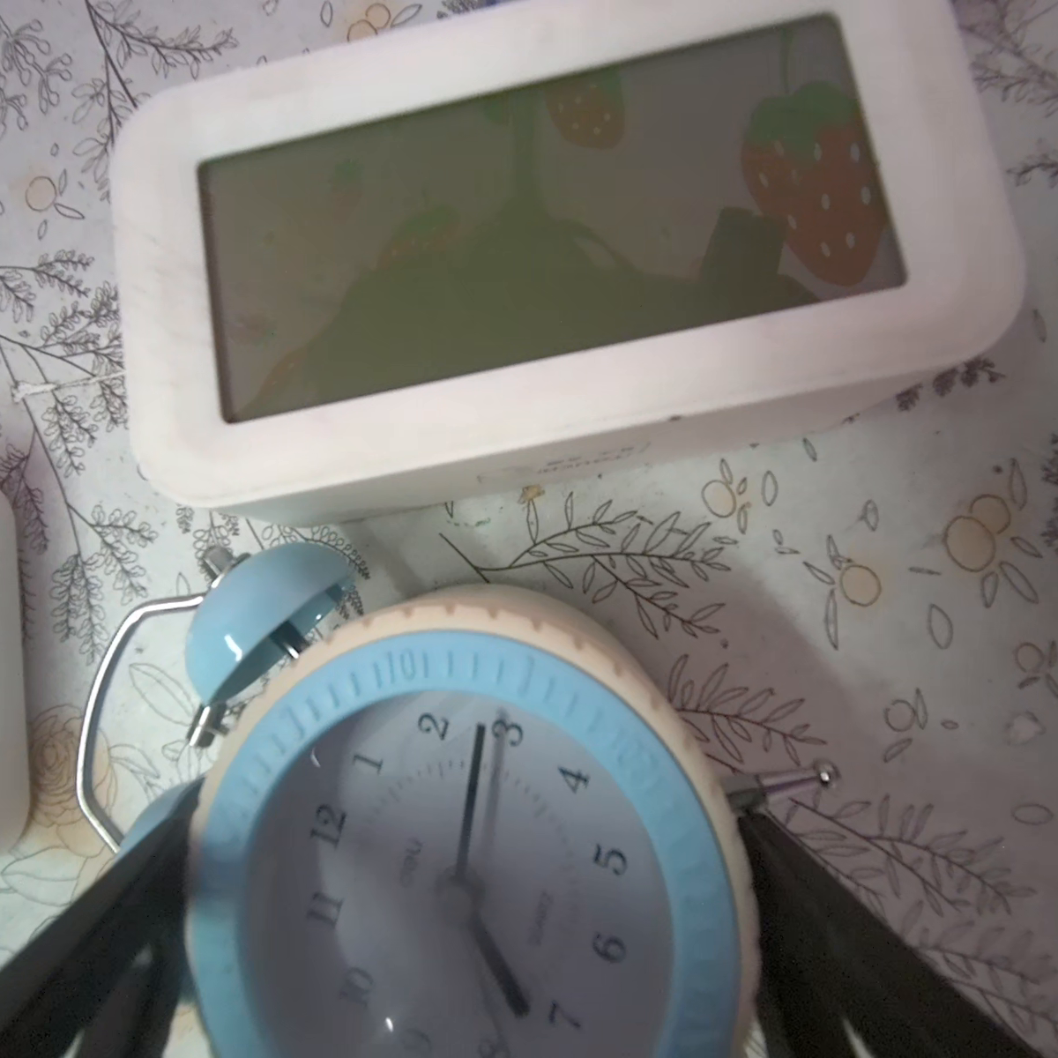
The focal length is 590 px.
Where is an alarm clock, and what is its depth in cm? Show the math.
Pixel: (541, 240)
Opposite edges: (121, 318), (994, 157)
Apparent size = √((994 - 121)² + (318 - 157)²) = 888 px
Real size ≈ 13.9 cm
Distance = focal length · real size / apparent size = 590 · 13.9 / 888 = 9.2 cm
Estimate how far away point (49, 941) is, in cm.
6.9
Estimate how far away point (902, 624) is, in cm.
12.8
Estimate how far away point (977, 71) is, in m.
0.136
